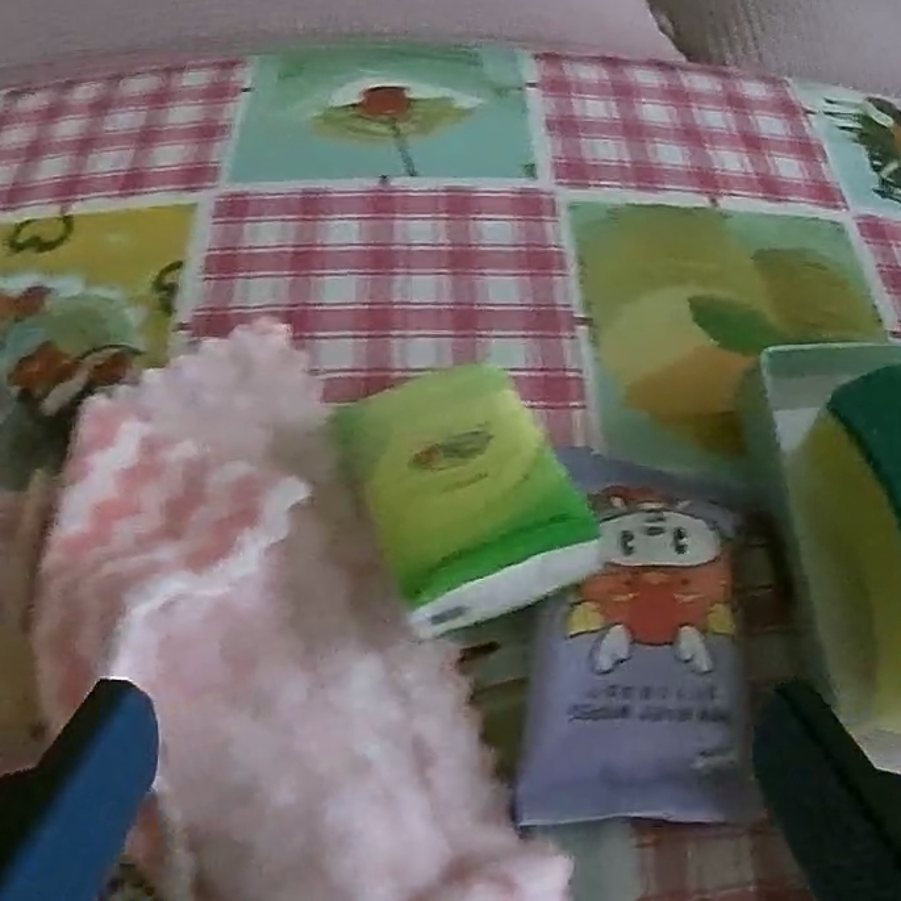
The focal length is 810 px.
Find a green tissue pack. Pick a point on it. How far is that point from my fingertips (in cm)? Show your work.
Where the fingertips would meet: pixel (447, 682), depth ~ 13.1 cm
Green tissue pack: pixel (466, 514), depth ~ 17.8 cm
Ahead = object depth - fingertip depth = 17.8 - 13.1 = 4.7 cm
Right of the fingertips ~ 0.4 cm
Down from the fingertips ~ -2.5 cm
Straight-line distance = sqrt(ahead**2 + right**2 + down**2) = sqrt(4.7**2 + 0.4**2 + (-2.5)**2) = 5.3 cm
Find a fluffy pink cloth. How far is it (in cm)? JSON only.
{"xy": [307, 749], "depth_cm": 15.8}
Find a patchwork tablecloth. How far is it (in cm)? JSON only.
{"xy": [399, 251], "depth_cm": 25.9}
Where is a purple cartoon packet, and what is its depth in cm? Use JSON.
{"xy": [645, 657], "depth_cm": 18.1}
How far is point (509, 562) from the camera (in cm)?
17.2
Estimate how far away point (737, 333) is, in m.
0.248
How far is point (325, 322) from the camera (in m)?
0.244
